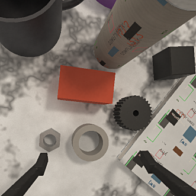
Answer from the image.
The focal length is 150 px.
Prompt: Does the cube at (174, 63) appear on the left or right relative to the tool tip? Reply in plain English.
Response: right

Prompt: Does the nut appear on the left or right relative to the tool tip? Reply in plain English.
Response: left

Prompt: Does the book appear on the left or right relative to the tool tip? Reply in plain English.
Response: right

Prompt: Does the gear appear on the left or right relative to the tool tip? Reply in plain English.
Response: right

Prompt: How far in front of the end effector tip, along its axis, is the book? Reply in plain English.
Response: Still 2.0 in.

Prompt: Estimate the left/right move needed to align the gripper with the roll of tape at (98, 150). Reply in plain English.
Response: Maybe 0.3 in to the right.

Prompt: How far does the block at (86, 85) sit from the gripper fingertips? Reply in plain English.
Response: 3.2 in from the fingertips.

